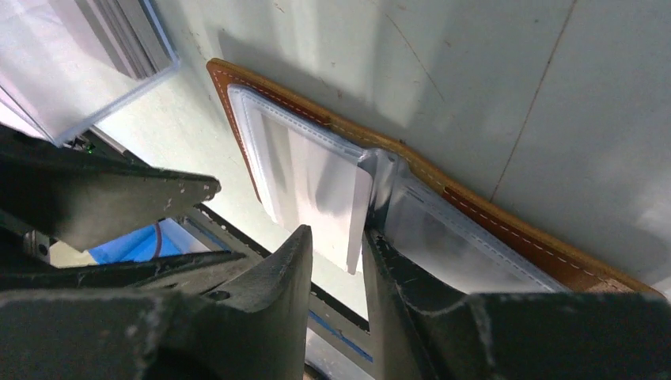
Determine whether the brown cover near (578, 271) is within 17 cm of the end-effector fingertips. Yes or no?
Yes
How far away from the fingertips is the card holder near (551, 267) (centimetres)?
8.2
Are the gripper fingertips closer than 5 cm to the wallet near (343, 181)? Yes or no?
Yes
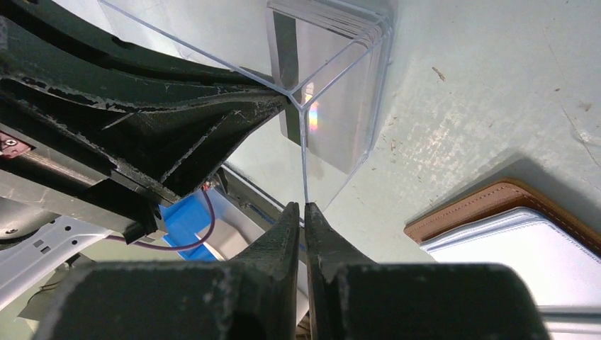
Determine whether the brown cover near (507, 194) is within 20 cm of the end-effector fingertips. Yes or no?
Yes
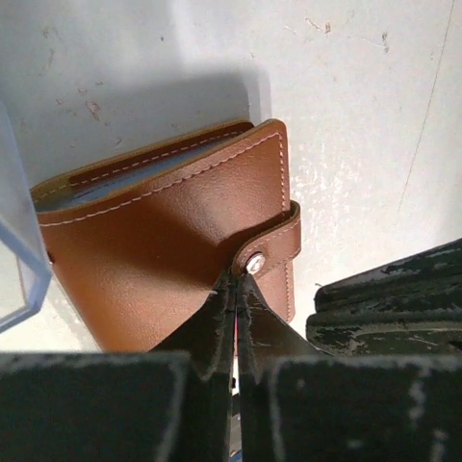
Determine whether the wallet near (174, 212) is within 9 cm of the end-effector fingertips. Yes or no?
Yes
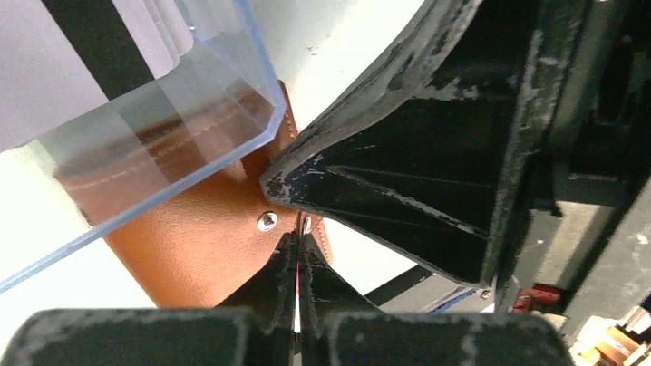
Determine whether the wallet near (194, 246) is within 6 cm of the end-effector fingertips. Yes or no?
Yes
